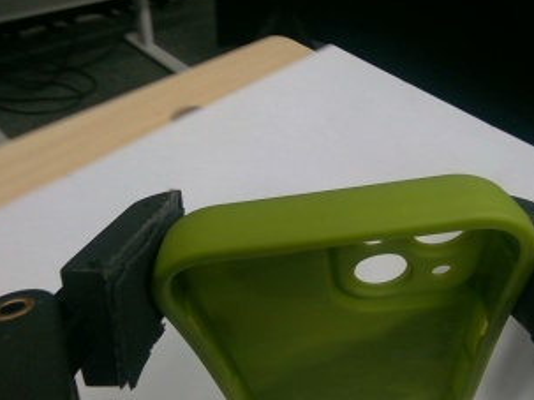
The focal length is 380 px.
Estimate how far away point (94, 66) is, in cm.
160.5
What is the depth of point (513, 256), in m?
0.076
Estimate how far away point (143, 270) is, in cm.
7.4
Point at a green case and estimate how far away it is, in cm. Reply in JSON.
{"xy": [300, 330], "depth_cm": 9.7}
